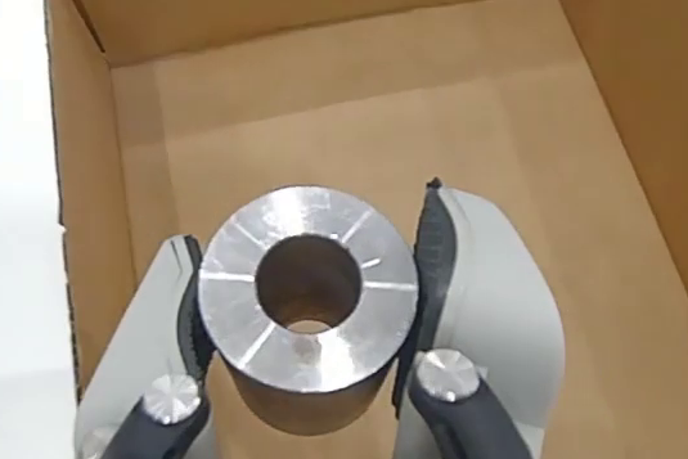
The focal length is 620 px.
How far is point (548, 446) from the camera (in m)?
0.205
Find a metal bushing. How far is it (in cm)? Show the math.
Location: (320, 351)
Opposite edges: (206, 253), (395, 355)
Span in the image = √((395 − 206)² + (355 − 253)²) = 215 px
Physical span ≈ 3.8 cm
Distance from the camera = focal length × physical span / span in the image = 620 × 3.8 / 215 = 11.0 cm
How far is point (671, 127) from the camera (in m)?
0.215
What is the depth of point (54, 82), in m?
0.182
